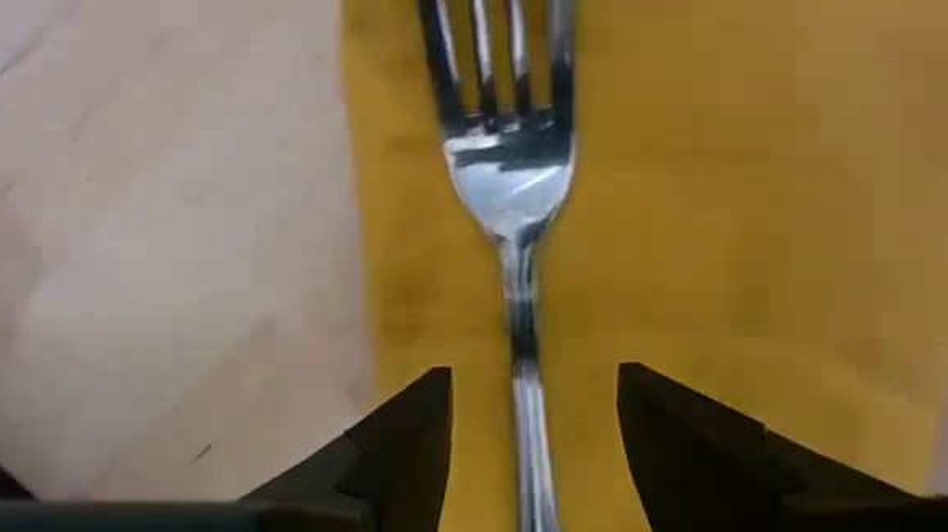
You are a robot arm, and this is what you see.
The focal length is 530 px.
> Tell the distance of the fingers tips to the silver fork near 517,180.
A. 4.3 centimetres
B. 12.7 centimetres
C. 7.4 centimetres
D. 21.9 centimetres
A
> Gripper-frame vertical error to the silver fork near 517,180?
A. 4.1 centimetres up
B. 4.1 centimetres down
A
